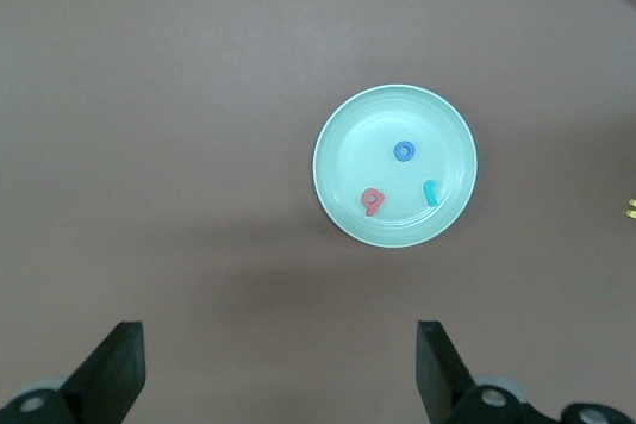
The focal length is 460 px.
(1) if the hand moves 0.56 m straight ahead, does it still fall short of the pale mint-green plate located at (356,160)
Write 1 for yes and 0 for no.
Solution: 0
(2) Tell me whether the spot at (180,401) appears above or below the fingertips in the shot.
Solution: below
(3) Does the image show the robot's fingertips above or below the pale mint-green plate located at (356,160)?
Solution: below
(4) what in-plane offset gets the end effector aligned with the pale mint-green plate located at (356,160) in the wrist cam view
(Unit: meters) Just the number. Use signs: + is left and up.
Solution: -0.066, 0.022
